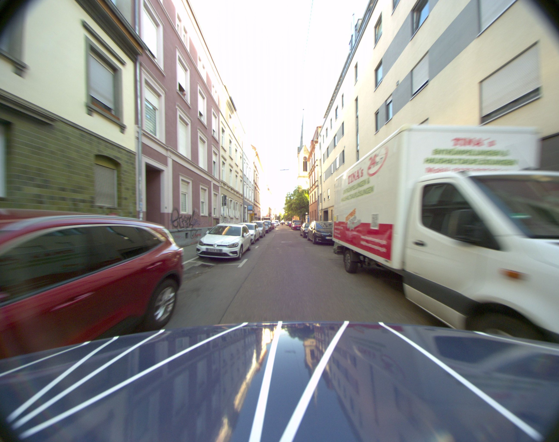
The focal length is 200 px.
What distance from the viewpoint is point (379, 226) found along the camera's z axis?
3.79m

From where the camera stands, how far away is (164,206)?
9477 mm

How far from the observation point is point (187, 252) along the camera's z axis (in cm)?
1007

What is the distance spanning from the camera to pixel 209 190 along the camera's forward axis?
15120 mm

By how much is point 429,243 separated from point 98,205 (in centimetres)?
868

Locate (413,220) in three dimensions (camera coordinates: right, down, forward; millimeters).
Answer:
(2052, -40, 3026)

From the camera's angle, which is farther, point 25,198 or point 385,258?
point 25,198

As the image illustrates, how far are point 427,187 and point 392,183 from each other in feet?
1.66

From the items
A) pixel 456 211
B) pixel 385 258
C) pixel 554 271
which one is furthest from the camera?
pixel 385 258

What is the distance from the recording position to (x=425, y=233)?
9.38 feet

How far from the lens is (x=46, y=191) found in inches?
186

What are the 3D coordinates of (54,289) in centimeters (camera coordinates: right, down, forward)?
(-187, 55, 162)

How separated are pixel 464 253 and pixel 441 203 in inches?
46.6

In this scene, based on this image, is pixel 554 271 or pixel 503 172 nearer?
pixel 554 271

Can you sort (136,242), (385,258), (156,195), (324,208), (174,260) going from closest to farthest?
(136,242) < (174,260) < (385,258) < (156,195) < (324,208)

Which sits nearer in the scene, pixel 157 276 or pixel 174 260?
pixel 157 276

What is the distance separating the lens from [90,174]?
584 cm

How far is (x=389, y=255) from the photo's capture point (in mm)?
3370

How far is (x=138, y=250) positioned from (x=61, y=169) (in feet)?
15.8

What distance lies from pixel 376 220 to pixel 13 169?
7642 mm

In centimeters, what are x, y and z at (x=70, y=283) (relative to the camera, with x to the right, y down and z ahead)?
(-181, 52, 169)

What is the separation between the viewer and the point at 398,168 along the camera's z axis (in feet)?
10.6

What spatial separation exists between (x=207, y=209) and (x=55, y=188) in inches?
384
